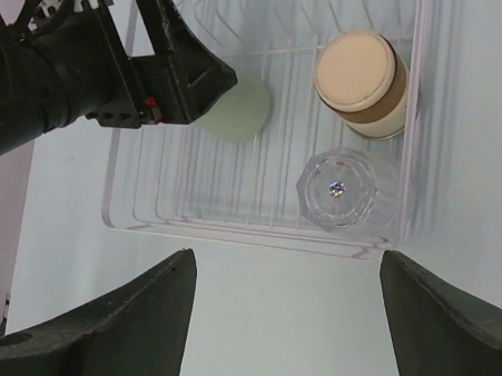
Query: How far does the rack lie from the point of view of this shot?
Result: 51.4 cm.
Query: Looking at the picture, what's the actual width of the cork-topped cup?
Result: 7.6 cm.
